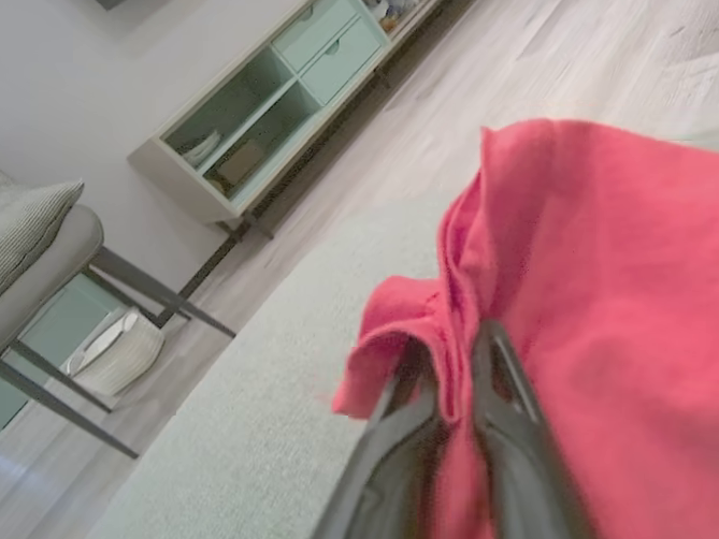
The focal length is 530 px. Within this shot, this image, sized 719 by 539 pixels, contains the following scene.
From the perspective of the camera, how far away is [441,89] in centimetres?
191.5

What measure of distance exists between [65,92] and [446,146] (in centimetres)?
133.1

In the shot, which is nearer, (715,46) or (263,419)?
(263,419)

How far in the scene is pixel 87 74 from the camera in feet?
6.574

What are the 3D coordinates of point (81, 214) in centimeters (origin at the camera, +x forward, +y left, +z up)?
(137.7, 64.7, 12.8)

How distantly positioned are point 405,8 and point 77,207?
5.722 ft

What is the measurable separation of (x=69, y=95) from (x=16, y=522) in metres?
1.424

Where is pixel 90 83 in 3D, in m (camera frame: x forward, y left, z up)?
(2.010, 0.908, 0.638)

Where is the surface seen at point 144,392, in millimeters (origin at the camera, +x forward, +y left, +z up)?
(1812, 677, -397)

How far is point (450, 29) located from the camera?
242.5 cm

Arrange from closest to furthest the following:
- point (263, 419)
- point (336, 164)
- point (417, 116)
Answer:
point (263, 419) < point (417, 116) < point (336, 164)

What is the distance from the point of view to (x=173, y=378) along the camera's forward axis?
171.6cm

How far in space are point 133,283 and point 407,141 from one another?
0.926 metres

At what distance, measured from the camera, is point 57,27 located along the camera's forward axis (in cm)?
196.0

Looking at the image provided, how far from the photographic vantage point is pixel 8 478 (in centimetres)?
225.0

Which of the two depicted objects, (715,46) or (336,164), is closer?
(715,46)

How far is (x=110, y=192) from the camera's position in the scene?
204.1 centimetres

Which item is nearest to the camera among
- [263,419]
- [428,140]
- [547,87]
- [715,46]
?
[263,419]

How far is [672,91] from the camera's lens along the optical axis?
928 millimetres

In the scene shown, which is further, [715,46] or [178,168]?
[178,168]

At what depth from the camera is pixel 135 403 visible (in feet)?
5.894

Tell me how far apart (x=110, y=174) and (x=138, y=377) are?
0.720 m

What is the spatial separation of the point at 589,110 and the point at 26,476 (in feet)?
7.493
